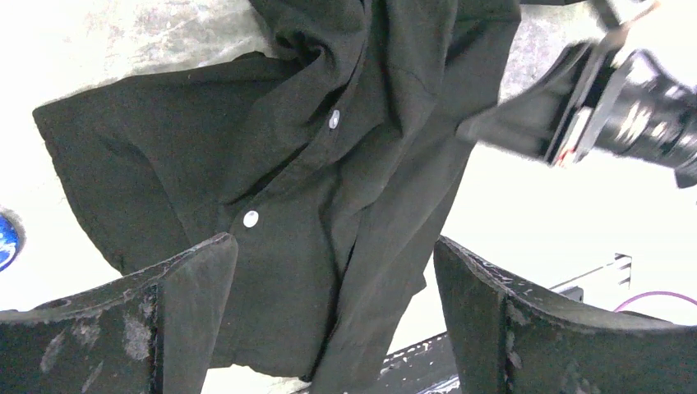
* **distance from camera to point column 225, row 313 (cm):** 28
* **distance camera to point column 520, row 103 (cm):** 30
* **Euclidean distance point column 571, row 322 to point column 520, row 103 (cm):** 28
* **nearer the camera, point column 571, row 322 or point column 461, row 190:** point column 571, row 322
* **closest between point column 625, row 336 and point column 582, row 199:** point column 625, row 336
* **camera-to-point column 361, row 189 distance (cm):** 27
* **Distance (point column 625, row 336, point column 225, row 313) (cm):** 28
